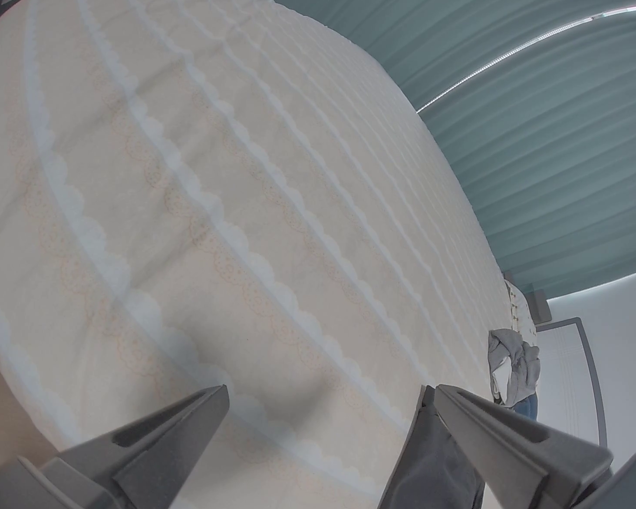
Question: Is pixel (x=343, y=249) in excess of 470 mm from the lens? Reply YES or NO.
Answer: NO.

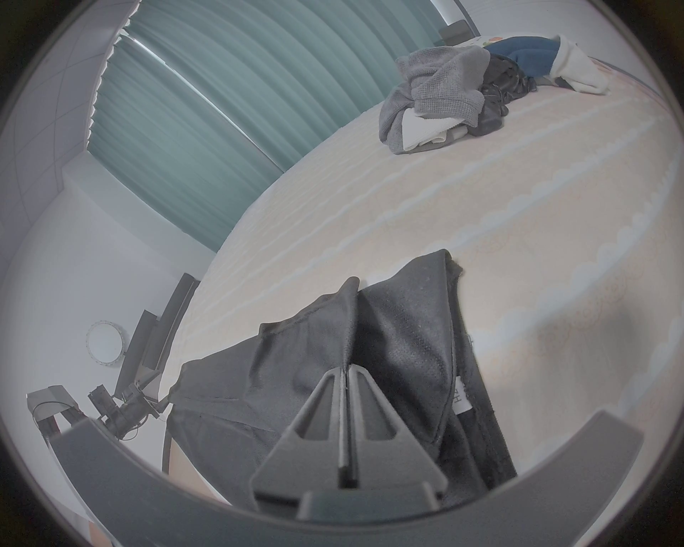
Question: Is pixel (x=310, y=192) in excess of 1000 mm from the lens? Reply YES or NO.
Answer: NO.

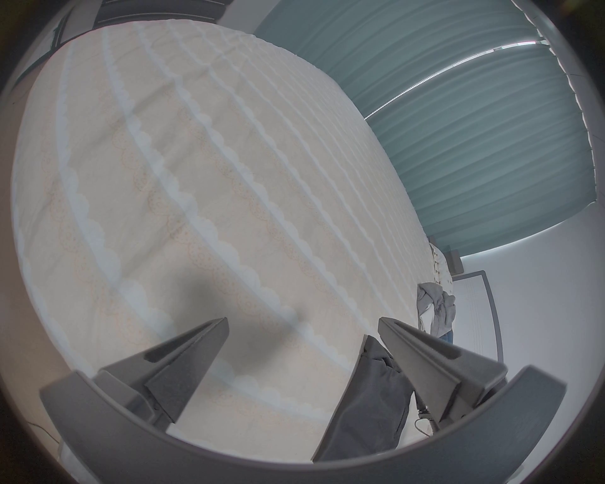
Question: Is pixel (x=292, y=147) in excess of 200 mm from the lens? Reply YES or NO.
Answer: YES.

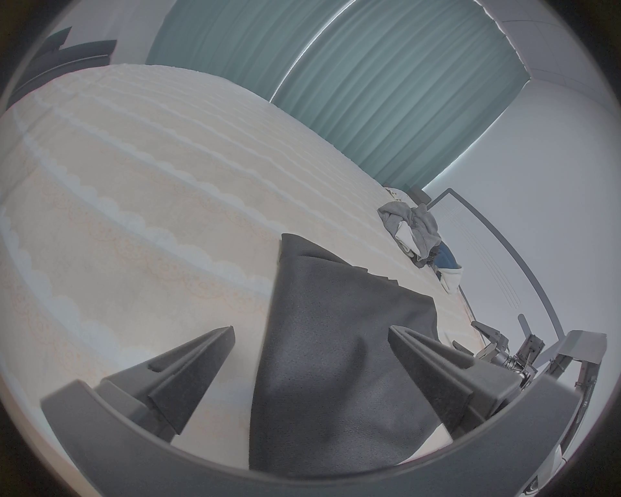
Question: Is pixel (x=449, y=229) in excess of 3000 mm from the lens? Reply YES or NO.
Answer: NO.

